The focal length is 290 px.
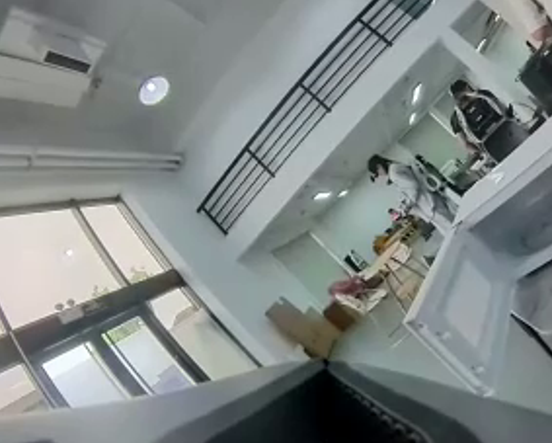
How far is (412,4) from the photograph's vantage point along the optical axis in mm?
3708

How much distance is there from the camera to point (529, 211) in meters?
0.655

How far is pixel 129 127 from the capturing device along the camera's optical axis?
16.824ft

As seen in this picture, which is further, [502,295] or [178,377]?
[178,377]

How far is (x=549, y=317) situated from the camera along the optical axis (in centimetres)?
44.8

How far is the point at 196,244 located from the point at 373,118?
3.609 metres

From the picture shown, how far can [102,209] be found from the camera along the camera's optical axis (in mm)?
4640

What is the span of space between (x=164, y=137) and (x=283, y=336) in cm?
430.4

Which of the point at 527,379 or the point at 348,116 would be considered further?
the point at 348,116

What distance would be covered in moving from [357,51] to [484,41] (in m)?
2.171

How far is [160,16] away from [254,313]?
4.876m

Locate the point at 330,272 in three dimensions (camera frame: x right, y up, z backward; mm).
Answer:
(1116, -1062, -6023)

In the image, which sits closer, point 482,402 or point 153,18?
point 482,402

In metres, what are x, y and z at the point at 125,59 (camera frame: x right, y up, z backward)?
(-2.443, 2.509, -4.252)

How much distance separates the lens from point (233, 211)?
5.535m

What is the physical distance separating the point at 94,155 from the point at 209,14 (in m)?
2.935

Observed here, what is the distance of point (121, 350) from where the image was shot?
3.248 metres

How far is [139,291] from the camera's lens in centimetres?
393.3

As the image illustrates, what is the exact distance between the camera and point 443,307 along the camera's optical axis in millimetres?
519

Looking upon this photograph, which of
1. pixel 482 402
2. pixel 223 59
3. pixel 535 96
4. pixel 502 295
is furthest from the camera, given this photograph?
pixel 223 59

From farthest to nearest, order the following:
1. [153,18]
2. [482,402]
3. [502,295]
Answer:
[153,18] → [502,295] → [482,402]

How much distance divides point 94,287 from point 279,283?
3.131 metres

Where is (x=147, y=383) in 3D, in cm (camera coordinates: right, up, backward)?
(-153.4, -183.0, -313.3)
